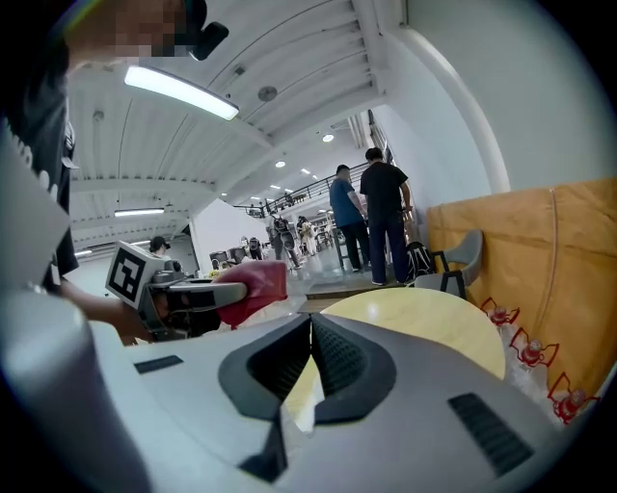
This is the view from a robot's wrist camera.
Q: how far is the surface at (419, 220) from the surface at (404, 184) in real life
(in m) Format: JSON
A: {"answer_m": 0.95}
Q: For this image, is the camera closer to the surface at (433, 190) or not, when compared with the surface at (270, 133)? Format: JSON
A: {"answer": true}
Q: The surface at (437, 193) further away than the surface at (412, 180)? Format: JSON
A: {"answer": false}
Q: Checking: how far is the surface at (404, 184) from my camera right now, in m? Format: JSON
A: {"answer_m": 1.51}
